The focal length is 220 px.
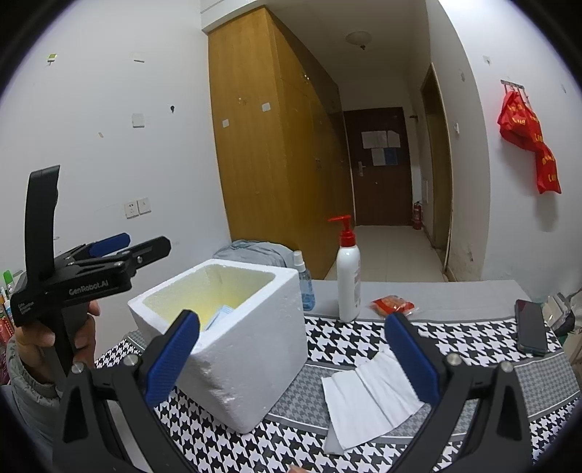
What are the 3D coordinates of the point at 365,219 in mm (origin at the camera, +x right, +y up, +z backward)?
(1317, 493, -3807)

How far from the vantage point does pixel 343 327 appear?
0.396 m

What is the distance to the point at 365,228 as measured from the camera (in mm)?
3645

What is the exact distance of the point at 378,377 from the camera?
0.261 metres

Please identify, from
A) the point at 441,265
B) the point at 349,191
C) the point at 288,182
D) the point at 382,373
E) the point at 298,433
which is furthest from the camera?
the point at 349,191

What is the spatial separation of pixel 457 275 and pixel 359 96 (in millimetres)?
3244

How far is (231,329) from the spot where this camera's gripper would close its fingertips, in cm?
8.5

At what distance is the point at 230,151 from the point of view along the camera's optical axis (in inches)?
60.53

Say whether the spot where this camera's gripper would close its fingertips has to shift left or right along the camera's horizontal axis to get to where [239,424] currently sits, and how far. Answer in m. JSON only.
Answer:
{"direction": "left", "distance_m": 0.061}

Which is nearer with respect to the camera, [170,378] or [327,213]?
[170,378]

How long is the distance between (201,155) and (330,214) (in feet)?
4.821

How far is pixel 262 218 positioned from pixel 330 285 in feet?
3.828

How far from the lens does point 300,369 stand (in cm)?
30.7

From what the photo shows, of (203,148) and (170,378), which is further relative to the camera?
(203,148)

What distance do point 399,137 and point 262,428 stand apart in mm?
3956

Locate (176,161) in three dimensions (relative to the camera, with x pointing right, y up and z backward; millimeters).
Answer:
(-755, 569, -1247)

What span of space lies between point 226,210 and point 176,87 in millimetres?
1079

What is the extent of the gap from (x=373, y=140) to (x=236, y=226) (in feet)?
9.402

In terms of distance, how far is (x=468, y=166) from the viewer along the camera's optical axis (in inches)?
44.16

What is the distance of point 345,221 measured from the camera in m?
0.373

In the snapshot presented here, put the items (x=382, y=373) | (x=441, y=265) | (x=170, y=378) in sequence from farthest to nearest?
(x=441, y=265), (x=382, y=373), (x=170, y=378)

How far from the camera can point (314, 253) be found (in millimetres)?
1916

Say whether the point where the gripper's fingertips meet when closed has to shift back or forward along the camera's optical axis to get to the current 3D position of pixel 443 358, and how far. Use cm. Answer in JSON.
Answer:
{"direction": "back", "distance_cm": 6.5}

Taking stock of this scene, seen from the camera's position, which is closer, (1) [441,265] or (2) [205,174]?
(2) [205,174]

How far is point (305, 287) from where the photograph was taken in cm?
46.0

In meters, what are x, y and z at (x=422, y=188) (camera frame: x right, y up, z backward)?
(2.091, 0.938, -3.020)

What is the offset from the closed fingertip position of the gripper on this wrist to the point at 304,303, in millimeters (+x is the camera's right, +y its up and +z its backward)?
(26, -83, -338)
